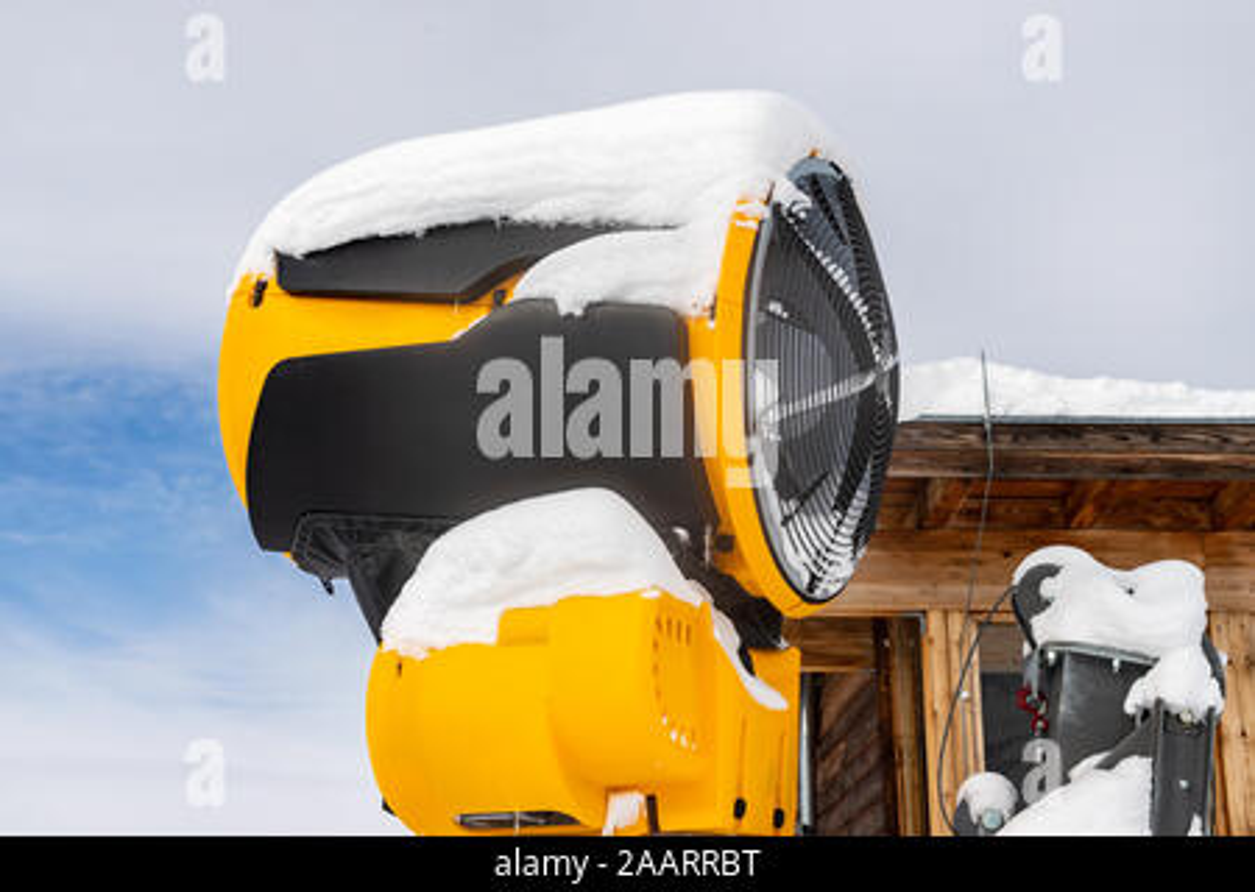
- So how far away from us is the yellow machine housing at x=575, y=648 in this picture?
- 4.17 m
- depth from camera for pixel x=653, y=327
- 4.35 m
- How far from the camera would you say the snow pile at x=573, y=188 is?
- 4.59 m
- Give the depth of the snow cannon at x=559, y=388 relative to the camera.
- 4.40 m
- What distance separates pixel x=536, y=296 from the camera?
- 4.46 m
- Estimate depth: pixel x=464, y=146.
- 4.76 m
